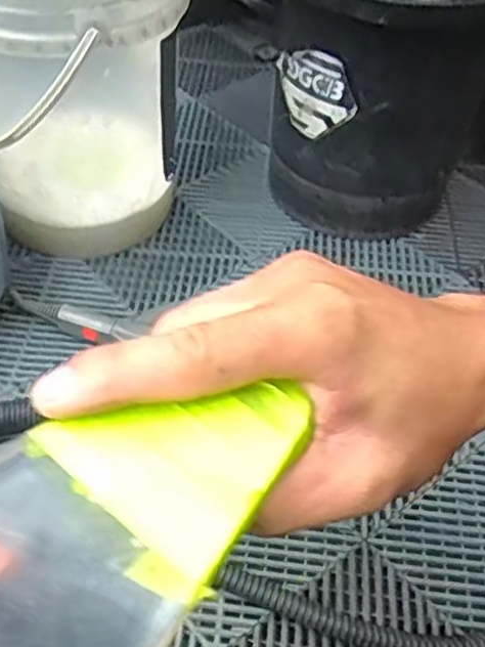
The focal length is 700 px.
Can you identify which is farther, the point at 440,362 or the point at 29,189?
the point at 29,189

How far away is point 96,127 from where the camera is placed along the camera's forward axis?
82.9 cm

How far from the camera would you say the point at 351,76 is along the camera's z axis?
2.770 feet

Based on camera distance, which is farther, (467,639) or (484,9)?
(484,9)

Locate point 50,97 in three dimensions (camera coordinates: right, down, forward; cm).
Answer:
(-21.0, -24.2, 78.8)

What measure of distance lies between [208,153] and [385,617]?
0.76 metres

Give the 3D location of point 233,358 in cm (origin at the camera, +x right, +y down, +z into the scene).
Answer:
(-0.3, 1.1, 20.2)

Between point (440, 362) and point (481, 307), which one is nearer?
point (440, 362)

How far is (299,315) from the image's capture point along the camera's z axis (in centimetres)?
20.6

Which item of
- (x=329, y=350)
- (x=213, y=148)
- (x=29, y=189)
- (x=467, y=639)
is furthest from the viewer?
(x=213, y=148)

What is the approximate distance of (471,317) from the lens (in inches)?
10.20

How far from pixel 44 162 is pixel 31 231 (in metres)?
0.12

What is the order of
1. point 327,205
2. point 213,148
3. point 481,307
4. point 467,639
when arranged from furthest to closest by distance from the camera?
point 213,148 > point 327,205 > point 467,639 > point 481,307

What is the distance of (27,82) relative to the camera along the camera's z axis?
31.23 inches

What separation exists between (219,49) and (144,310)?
0.66 m

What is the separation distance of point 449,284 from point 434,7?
0.33 meters

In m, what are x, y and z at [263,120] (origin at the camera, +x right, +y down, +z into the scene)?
(0.031, -0.317, 1.173)

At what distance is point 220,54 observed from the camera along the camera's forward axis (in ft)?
4.43

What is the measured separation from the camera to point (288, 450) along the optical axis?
20.6cm

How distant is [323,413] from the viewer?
8.57 inches

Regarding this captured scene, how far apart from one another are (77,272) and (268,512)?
780mm

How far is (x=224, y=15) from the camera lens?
1379mm
